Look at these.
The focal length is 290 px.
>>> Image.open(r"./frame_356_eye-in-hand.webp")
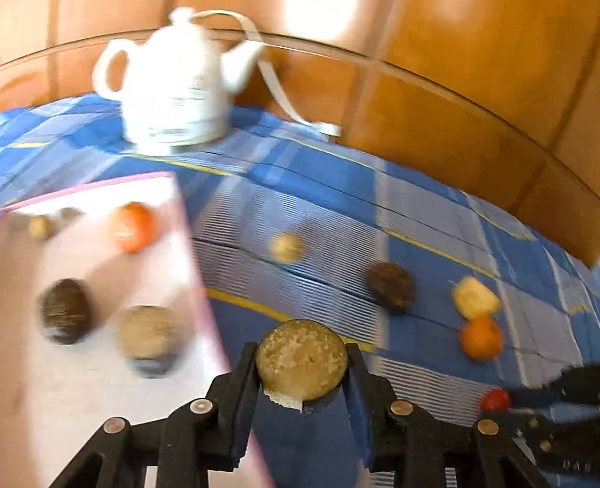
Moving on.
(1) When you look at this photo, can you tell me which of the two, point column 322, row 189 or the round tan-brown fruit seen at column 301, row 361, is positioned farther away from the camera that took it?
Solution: Point column 322, row 189
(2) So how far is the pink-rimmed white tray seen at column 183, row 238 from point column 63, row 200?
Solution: 151 mm
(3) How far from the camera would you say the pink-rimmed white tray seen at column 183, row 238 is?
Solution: 196 mm
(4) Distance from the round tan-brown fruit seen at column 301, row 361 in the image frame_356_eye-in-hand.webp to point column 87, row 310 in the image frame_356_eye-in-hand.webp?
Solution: 142 mm
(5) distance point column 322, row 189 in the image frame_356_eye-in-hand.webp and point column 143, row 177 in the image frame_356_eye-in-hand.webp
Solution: 201 mm
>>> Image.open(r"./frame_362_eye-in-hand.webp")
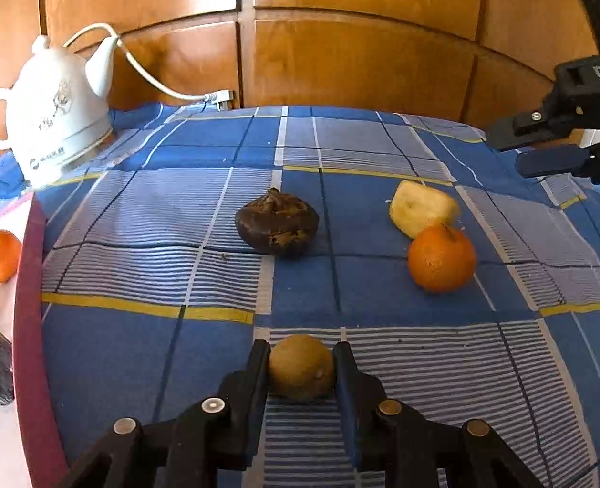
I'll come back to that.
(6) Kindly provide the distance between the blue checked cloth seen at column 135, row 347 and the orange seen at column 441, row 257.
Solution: 157 mm
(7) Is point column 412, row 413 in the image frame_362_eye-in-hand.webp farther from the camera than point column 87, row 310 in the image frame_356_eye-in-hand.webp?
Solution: Nope
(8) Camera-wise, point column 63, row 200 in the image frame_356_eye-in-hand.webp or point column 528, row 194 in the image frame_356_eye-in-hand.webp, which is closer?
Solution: Point column 63, row 200 in the image frame_356_eye-in-hand.webp
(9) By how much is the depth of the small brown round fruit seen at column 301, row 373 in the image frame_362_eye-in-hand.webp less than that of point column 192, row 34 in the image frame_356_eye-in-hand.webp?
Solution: 186 mm
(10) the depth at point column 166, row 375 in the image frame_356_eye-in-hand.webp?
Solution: 147 mm
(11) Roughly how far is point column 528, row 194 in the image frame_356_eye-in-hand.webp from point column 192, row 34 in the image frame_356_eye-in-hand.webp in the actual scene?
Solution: 651 mm
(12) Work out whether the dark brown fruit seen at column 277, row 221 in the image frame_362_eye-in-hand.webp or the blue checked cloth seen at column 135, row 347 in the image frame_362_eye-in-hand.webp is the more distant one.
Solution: The dark brown fruit
